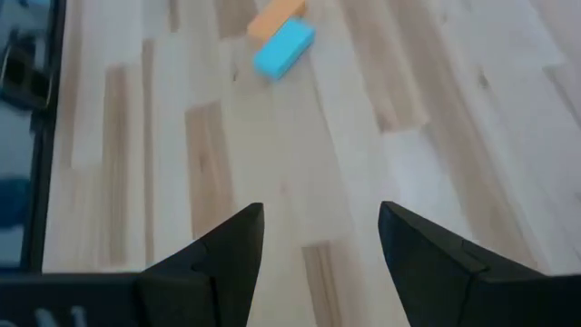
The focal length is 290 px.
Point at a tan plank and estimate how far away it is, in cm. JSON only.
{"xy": [211, 180], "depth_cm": 26.6}
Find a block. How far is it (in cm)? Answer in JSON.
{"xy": [287, 44], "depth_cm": 28.6}
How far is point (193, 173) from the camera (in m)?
0.271
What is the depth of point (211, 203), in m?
0.259
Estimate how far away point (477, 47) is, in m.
0.276
